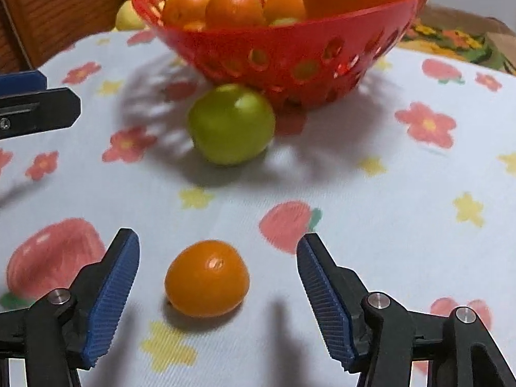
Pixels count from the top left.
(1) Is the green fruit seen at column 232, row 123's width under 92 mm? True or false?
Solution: True.
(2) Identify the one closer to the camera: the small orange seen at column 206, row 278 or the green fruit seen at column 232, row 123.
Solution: Closer: the small orange
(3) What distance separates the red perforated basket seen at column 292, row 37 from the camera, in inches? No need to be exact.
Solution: Close to 6 in.
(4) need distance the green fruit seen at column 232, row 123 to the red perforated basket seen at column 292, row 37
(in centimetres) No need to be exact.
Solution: Straight line: 6 cm.
